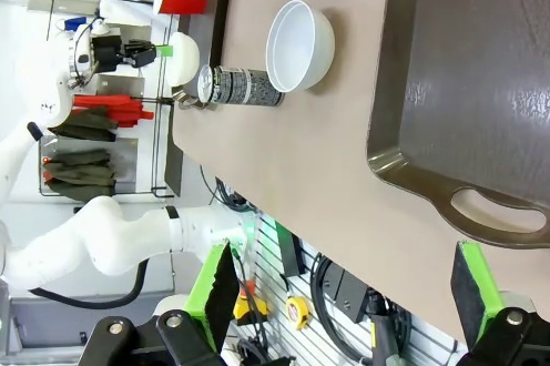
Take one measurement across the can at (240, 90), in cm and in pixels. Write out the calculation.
Physical size ≈ 4.7 cm
Endpoints: (240, 103), (241, 69)
Size in the image = √((241 − 240)² + (103 − 69)²) = 34 px
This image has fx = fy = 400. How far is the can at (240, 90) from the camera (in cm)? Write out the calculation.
Distance from the camera = focal length × physical size ÷ size in the image = 400 × 4.7 ÷ 34 = 55.3 cm
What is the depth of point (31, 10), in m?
2.933
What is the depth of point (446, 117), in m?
0.348
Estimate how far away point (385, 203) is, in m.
0.412
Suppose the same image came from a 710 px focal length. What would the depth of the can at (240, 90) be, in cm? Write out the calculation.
Distance from the camera = focal length × physical size ÷ size in the image = 710 × 4.7 ÷ 34 = 98.1 cm
